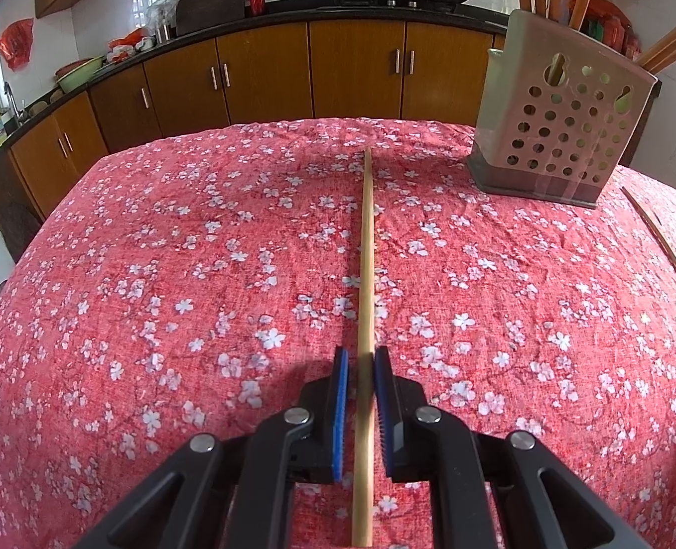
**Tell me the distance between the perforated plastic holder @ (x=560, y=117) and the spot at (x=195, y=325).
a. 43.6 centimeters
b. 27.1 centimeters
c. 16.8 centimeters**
b.

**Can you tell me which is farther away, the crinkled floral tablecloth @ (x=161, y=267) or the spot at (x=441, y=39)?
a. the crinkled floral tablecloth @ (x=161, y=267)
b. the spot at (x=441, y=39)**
b.

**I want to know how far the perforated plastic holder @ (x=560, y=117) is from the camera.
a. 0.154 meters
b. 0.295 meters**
a.

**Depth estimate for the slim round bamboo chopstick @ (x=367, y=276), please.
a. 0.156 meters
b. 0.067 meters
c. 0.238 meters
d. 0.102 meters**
a.

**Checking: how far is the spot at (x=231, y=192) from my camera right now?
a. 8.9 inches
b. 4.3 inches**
a.

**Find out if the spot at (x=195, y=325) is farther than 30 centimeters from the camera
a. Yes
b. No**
b.

